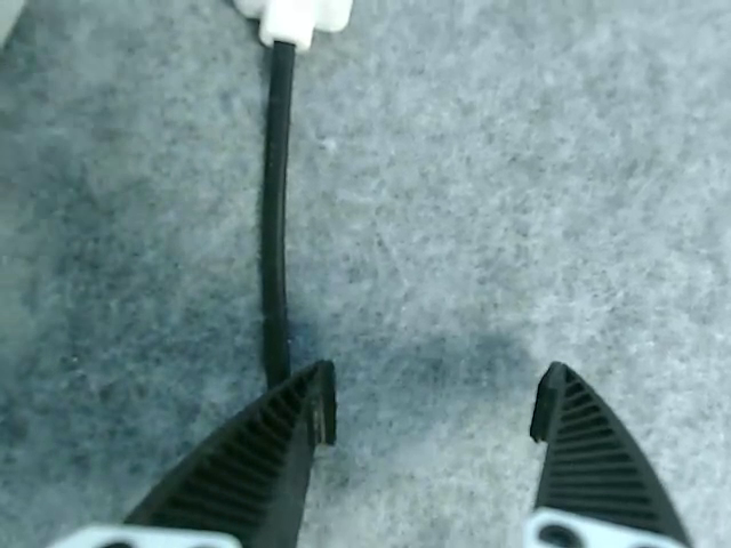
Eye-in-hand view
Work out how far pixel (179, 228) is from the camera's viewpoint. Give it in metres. About 0.121 m.
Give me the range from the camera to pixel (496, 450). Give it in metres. Looks like 0.126 m.
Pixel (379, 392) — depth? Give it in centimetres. It's about 12.4 cm away.
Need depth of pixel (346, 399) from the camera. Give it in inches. Its depth is about 4.9 in.
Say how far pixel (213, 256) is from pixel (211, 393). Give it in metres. Straight line: 0.032 m.
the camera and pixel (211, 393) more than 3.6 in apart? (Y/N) Y
